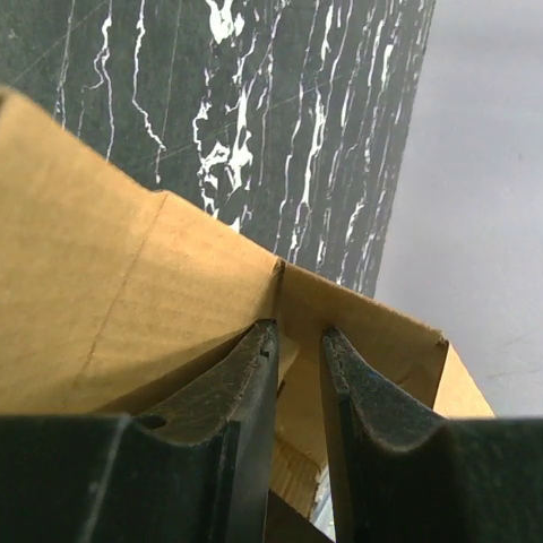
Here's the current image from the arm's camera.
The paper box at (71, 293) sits 7.9 centimetres from the gripper's fingertips.
